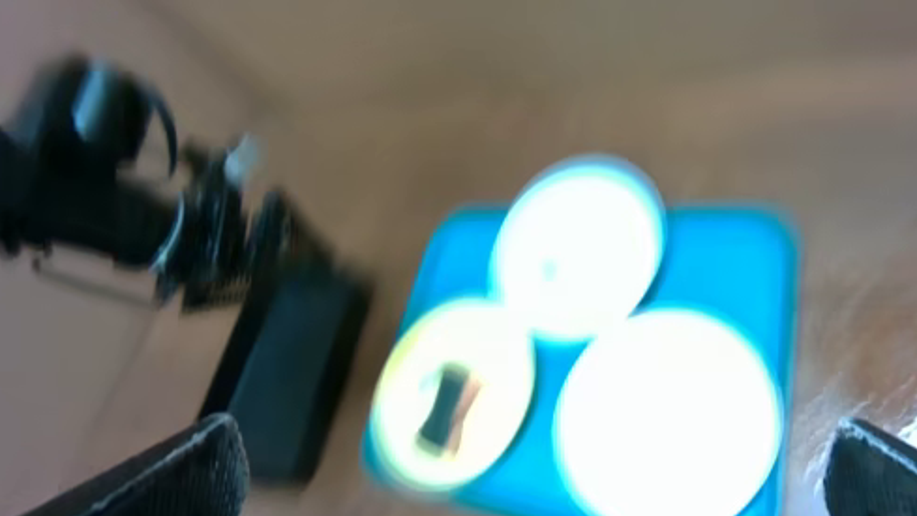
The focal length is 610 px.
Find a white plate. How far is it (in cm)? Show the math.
Position in the image: (670, 423)
Edge pixels: (568, 484), (766, 369)
Size in pixels = sqrt((766 - 568)**2 + (484 - 369)**2) = 229 px
True size ~ 19.3 cm
Depth = focal length * true size / size in pixels = 610 * 19.3 / 229 = 51.4 cm
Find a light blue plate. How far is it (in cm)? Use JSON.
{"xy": [728, 273], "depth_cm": 54.7}
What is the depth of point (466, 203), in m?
0.730
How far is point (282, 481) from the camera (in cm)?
67.2
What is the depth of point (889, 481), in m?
0.078
